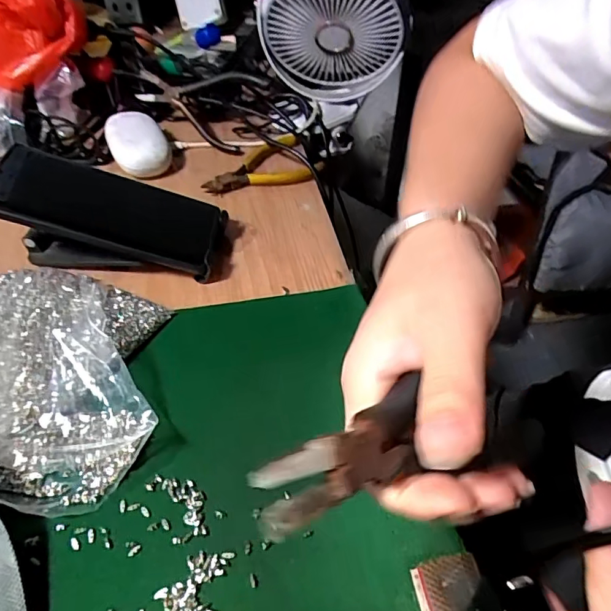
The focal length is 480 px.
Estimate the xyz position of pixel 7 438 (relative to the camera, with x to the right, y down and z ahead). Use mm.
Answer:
(-175, 78, 282)

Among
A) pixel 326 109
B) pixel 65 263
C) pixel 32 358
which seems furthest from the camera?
pixel 326 109

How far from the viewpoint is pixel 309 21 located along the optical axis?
19.57 inches

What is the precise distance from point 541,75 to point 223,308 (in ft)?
0.809

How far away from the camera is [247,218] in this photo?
17.20 inches

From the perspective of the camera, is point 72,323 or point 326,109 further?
point 326,109

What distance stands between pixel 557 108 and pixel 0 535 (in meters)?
0.364

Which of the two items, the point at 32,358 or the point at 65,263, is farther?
the point at 65,263

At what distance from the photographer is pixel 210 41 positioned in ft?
1.885

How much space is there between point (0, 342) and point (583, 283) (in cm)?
120.3

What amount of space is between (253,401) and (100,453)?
0.093 m

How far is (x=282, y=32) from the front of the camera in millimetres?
521

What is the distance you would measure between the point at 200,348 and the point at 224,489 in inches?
3.84

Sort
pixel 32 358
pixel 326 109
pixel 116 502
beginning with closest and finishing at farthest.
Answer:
pixel 116 502 < pixel 32 358 < pixel 326 109

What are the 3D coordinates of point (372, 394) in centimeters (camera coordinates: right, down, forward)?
(2.4, 3.2, 17.2)

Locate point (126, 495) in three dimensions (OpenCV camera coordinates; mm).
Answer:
(-99, 106, 268)

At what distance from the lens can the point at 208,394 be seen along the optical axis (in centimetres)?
30.9

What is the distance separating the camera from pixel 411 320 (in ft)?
0.558

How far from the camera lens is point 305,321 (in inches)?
13.78

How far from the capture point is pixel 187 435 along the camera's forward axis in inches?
11.55

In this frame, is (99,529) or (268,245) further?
(268,245)

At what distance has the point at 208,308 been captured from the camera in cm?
35.9

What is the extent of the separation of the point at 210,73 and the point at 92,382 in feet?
1.403
